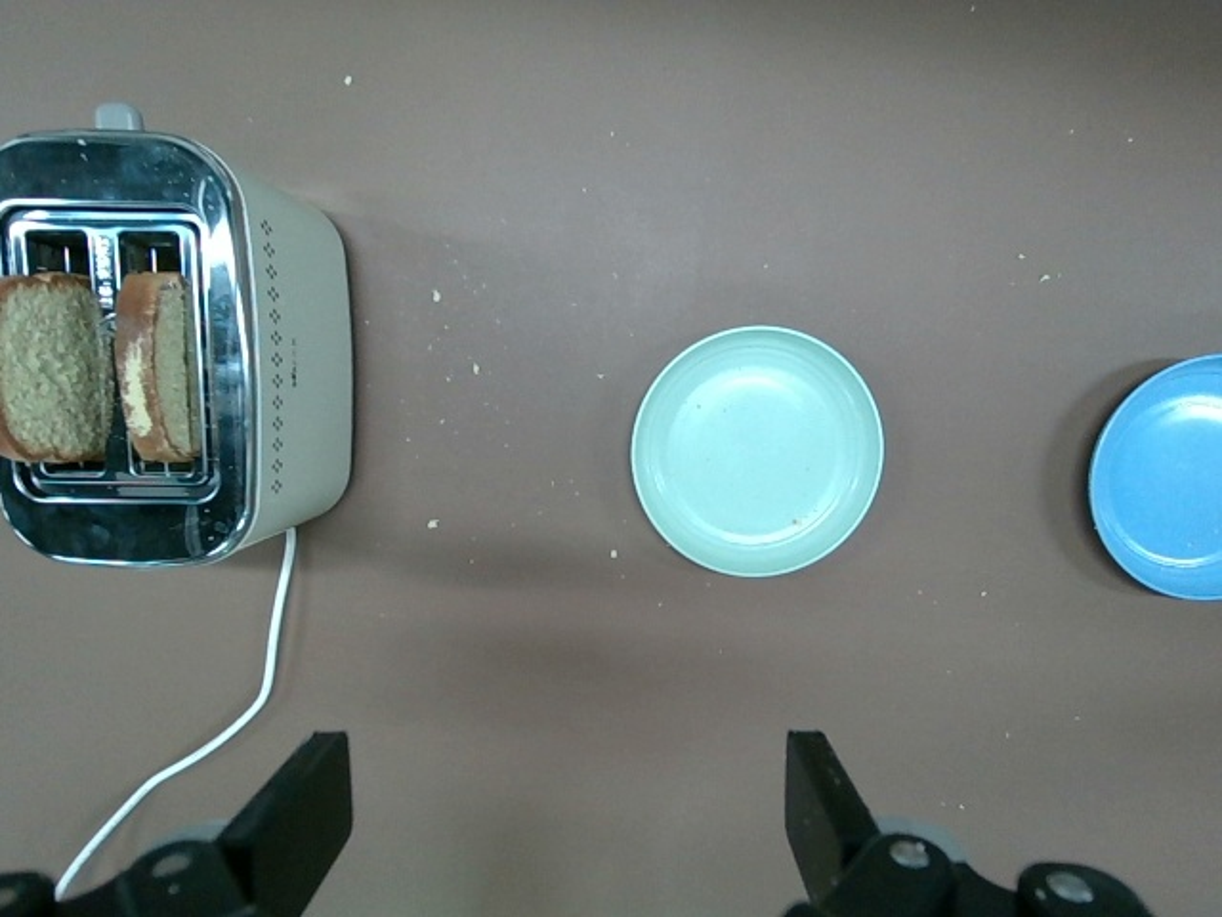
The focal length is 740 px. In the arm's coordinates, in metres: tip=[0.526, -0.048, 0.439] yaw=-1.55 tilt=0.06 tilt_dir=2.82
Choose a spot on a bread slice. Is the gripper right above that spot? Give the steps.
Bread slice: at (58, 373)
Where the gripper would land: (616, 464)
Offset right in the image ≈ -0.306 m
Offset up in the image ≈ 0.084 m
Image right, in the arm's axes = (cos(yaw), sin(yaw)) = (cos(-1.55), sin(-1.55)) = (0.021, -1.000)
Image up, in the arm's axes = (-sin(yaw), cos(yaw)) = (1.000, 0.021)
Move = offset right · image right + offset up · image up = -0.306 · (0.021, -1.000) + 0.084 · (1.000, 0.021) = (0.078, 0.308) m
New position = tip + move = (0.526, -0.048) + (0.078, 0.308) = (0.604, 0.260) m
Length of the move = √(0.078² + 0.308²) = 0.318 m
Lined up (within 0.02 m)? 0.318 ≥ 0.02, so no
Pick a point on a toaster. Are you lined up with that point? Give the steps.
Toaster: at (107, 201)
Where the gripper would land: (616, 464)
Offset right in the image ≈ -0.274 m
Offset up in the image ≈ 0.178 m
Image right, in the arm's axes = (cos(yaw), sin(yaw)) = (cos(-1.55), sin(-1.55)) = (0.021, -1.000)
Image up, in the arm's axes = (-sin(yaw), cos(yaw)) = (1.000, 0.021)
Move = offset right · image right + offset up · image up = -0.274 · (0.021, -1.000) + 0.178 · (1.000, 0.021) = (0.172, 0.278) m
New position = tip + move = (0.526, -0.048) + (0.172, 0.278) = (0.698, 0.230) m
Length of the move = √(0.172² + 0.278²) = 0.327 m
Lined up (within 0.02 m)? 0.327 ≥ 0.02, so no
